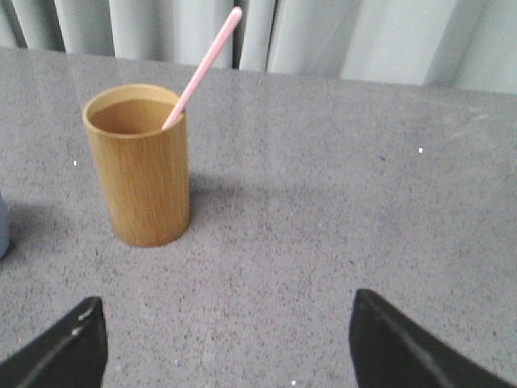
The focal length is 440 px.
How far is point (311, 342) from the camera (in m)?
0.357
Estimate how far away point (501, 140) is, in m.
0.565
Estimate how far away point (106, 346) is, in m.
0.111
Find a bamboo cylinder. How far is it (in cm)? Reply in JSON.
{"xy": [141, 159], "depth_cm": 34.7}
